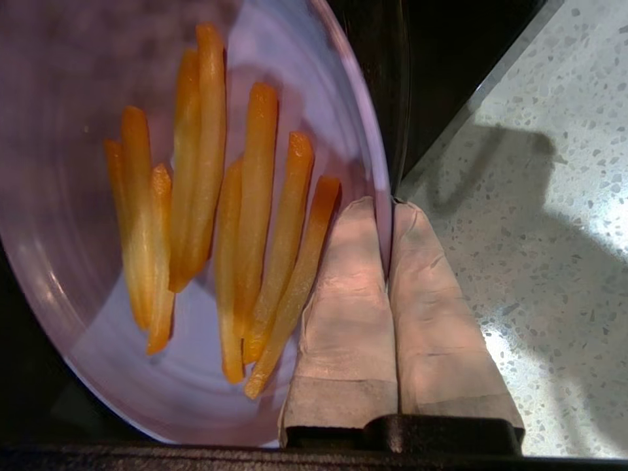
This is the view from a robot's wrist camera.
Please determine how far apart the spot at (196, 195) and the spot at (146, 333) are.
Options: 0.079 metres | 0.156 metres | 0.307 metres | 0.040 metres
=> 0.079 metres
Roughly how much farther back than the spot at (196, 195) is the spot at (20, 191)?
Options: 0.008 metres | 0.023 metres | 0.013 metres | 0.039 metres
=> 0.039 metres
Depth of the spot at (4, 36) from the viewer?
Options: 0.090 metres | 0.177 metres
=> 0.177 metres
